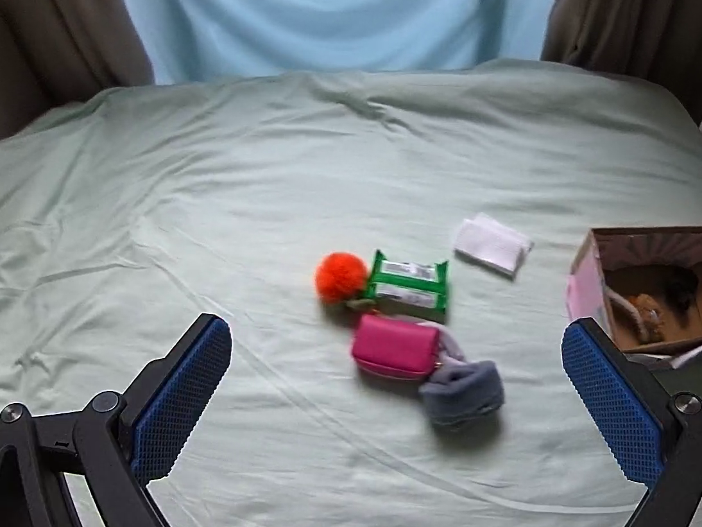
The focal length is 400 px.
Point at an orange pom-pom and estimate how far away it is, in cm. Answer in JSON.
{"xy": [341, 275], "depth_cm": 48.2}
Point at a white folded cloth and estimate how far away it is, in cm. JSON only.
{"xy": [491, 246], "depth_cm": 54.9}
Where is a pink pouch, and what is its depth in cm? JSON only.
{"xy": [396, 355], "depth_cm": 42.8}
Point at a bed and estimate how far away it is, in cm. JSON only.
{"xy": [244, 174], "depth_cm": 65.2}
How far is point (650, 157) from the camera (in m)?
0.653
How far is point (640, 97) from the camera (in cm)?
73.3
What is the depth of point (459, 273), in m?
0.538
